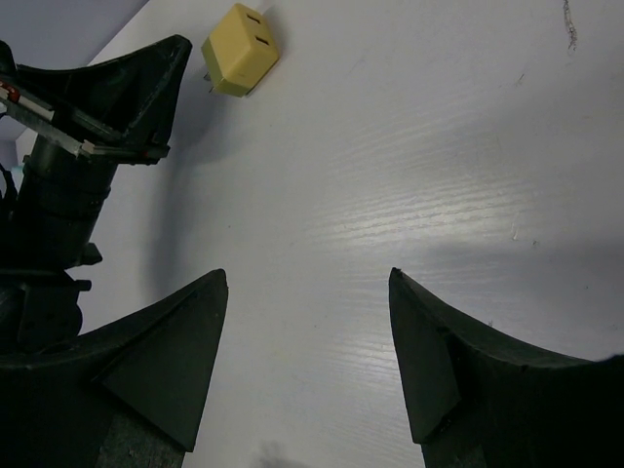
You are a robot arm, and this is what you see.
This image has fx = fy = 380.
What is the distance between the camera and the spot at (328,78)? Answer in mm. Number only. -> 234
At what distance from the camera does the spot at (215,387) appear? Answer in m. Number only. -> 0.335
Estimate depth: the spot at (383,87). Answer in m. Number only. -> 0.210
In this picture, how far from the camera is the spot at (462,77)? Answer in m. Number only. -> 0.183
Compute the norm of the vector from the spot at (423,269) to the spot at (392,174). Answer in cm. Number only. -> 5.4
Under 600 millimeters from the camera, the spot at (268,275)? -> Yes
